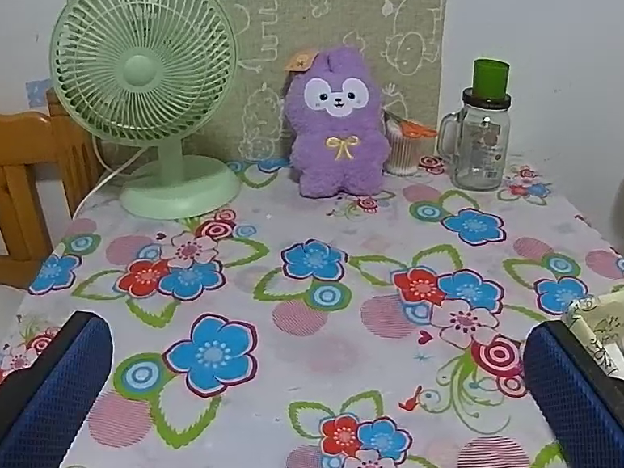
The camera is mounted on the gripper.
Question: The purple plush toy is the target. Which way does the green desk fan have to move in the image to reach it, right or left?
Answer: right

Question: Moving the green desk fan toward the printed board located at <391, 30>: is that a move to the left or to the right in this view?
Answer: right

Question: Hey, can you tell me if the purple plush toy is wider than 10 inches?
Answer: no

Question: Which way does the purple plush toy have to go in the picture to reach the printed board located at <391, 30>? Up or down?
Answer: up

Question: Judging by the image, which way, down or up, should the printed board located at <391, 30> go to reach the green desk fan?
Answer: down

